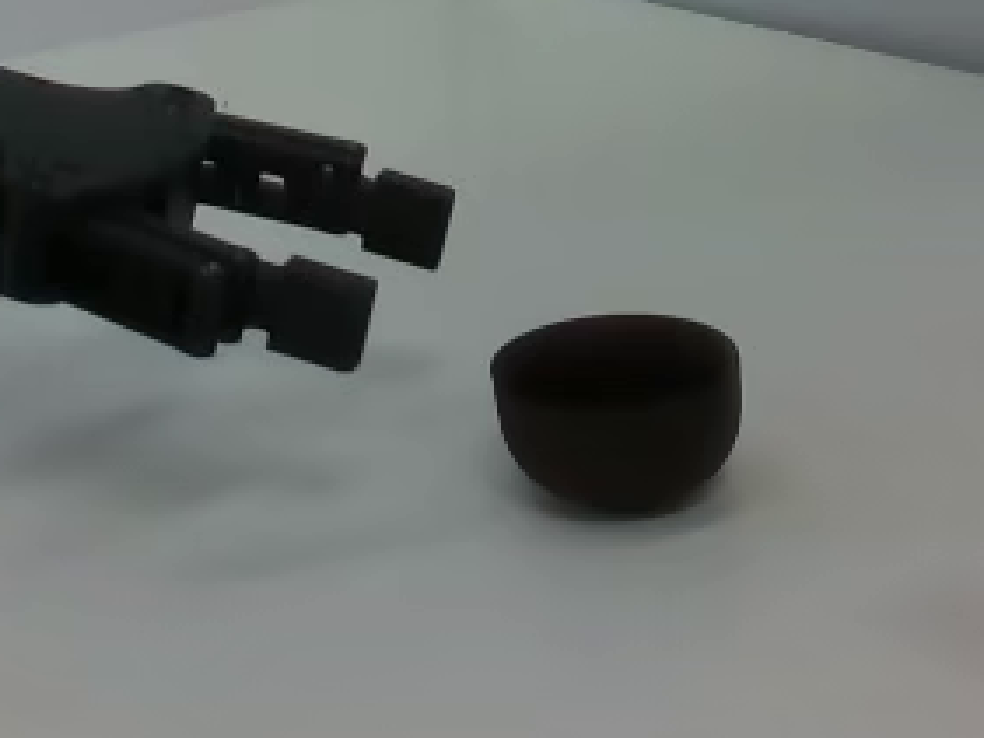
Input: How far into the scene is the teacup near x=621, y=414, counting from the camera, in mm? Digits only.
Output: 420
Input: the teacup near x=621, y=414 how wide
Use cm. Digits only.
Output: 4.9
